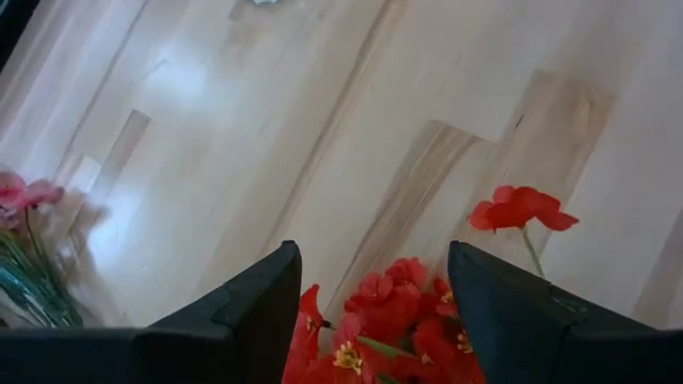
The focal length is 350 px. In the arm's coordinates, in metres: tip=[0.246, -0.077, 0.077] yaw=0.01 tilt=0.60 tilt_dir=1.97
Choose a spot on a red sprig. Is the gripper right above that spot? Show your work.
Red sprig: pixel (390, 321)
Going straight down, the gripper lands at: (403, 259)
Offset right in the picture: about -0.005 m
Offset up in the picture: about -0.029 m
Picture right, in the arm's axes = (cos(yaw), sin(yaw)) = (cos(0.01), sin(0.01)) = (1.000, 0.010)
Picture up, in the arm's axes = (-sin(yaw), cos(yaw)) = (-0.010, 1.000)
Move = offset right * picture right + offset up * picture up = -0.005 * (1.000, 0.010) + (-0.029) * (-0.010, 1.000) = (-0.005, -0.029) m
Goal = tip + move = (0.246, -0.077) + (-0.005, -0.029) = (0.241, -0.106) m
Length of the move = sqrt((-0.005)^2 + (-0.029)^2) = 0.029 m
Lined up (within 0.02 m)? 0.029 >= 0.02, so no
